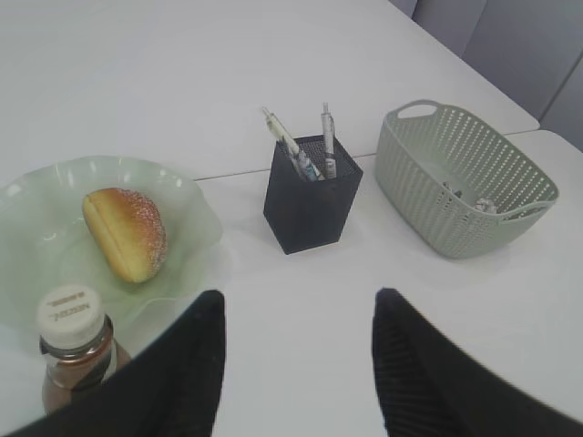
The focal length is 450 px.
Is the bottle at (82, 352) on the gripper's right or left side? left
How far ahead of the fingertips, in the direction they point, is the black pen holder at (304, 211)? approximately 32.6 centimeters
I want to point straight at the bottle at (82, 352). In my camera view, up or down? down
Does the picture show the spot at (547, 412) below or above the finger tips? below
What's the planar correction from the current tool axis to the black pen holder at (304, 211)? 0.8 centimeters right and 10.1 centimeters down
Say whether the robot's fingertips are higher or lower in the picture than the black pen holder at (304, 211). lower
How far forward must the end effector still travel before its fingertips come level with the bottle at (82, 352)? approximately 9.8 centimeters
